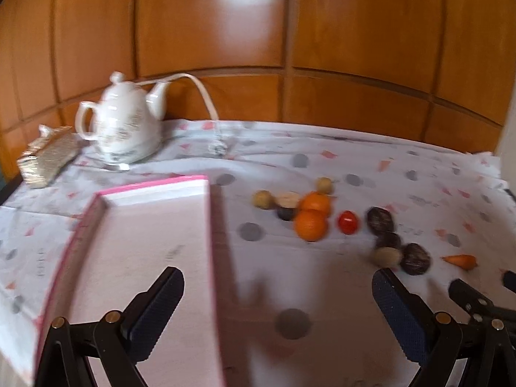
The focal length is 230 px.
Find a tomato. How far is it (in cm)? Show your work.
Position in the image: (347, 221)
Endpoints: (341, 213), (355, 232)
Apparent size = √((355 − 341)² + (232 − 213)²) = 24 px
Physical size ≈ 2.9 cm
Depth = focal length × physical size / apparent size = 230 × 2.9 / 24 = 27.8 cm
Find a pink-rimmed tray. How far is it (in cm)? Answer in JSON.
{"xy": [133, 231], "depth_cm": 24.7}
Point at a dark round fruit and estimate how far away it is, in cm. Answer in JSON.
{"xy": [415, 263], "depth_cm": 21.5}
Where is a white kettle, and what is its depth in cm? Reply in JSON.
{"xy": [127, 120], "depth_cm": 33.8}
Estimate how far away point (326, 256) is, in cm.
24.2
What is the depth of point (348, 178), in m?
0.383
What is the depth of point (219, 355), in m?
0.145
